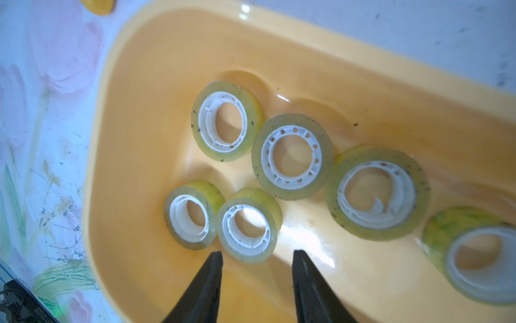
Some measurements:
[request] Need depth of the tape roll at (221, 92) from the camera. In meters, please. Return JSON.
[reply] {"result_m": 0.115}
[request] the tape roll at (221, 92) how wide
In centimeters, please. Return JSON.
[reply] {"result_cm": 4.7}
